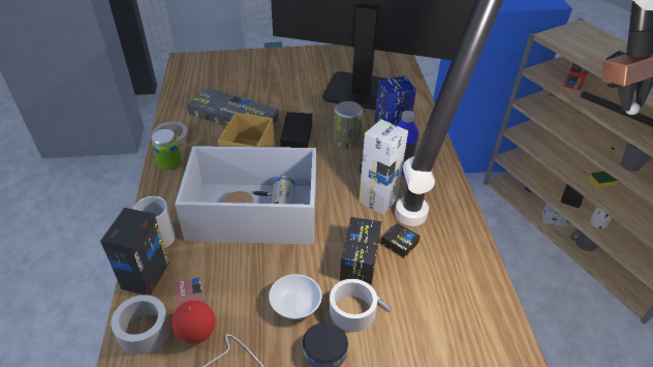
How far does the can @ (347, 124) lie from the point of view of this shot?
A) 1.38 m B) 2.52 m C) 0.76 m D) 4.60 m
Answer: A) 1.38 m
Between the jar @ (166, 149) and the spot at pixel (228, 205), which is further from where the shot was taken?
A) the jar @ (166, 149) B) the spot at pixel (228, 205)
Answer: A) the jar @ (166, 149)
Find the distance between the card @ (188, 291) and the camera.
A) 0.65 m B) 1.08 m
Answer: B) 1.08 m
